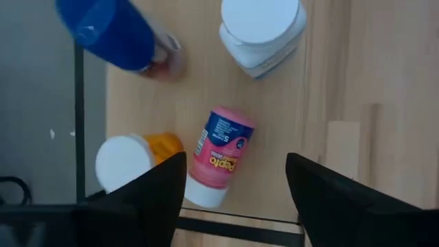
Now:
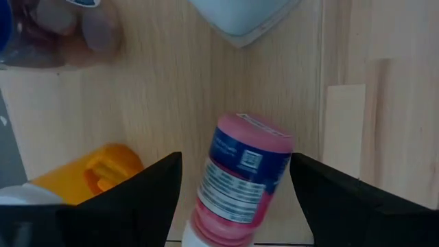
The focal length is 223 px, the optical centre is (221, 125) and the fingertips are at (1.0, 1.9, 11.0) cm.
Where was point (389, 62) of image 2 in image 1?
[380, 106]
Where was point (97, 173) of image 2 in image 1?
[155, 150]
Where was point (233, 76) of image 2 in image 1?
[249, 95]
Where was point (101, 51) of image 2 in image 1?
[172, 75]
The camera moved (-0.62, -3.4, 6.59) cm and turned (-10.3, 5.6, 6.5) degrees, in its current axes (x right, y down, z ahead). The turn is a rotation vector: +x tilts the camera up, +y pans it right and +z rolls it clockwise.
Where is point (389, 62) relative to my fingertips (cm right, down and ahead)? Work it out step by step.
Same point in image 1: (380, 106)
Lens distortion: small
With the camera's turn undone = (380, 106) rotated by (10.3, -5.6, -6.5) degrees = (349, 51)
Parallax in x = 349 − 389 = -40 px
Pixels from centre = 349 − 221 = 128 px
Depth = (focal length × move right − pixels from centre × move ahead) / parallax = (223 × (-0.62) − 128 × 6.59) / (-40) = (-138.26 − 843.52) / (-40) = -981.78 / (-40) = 24.5 cm
Right of the camera ≈ 18.8 cm
Down from the camera ≈ -7.1 cm
Offset = (right, down, depth) − fingertips = (18.8, -7.1, 24.5) − (1.0, 1.9, 11.0) = (17.8, -9.0, 13.5) cm
Between the fingers? no
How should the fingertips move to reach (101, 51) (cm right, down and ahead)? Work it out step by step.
Same point in image 1: (172, 75)
Lens distortion: small, but there's too little parallax to triangulate reliably
Estimated depth ≈ 11.2 cm
Right of the camera = (x − centre x) × depth / focal length = (101 − 221) × 11.2 / 223 = -6.0 cm
Down from the camera = (y − centre y) × depth / focal length = (51 − 125) × 11.2 / 223 = -3.7 cm
Offset = (right, down, depth) − fingertips = (-6.0, -3.7, 11.2) − (1.0, 1.9, 11.0) = (-7.0, -5.6, 0.2) cm
Between the fingers? no
